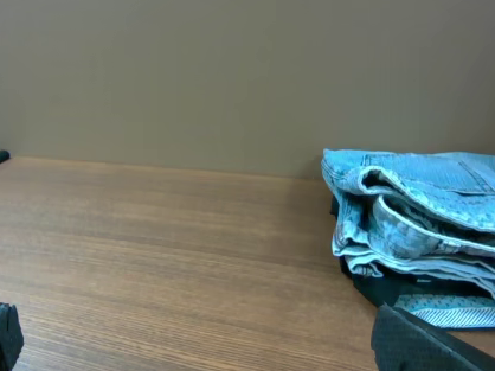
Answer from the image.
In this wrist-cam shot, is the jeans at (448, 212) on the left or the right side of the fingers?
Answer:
Right.
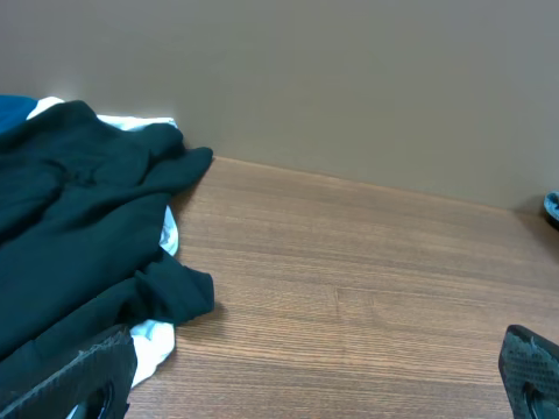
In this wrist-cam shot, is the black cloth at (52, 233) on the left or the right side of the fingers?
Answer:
Left.
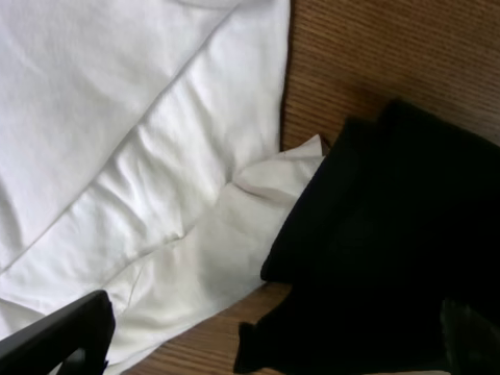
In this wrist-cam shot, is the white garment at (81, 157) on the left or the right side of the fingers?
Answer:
Left.
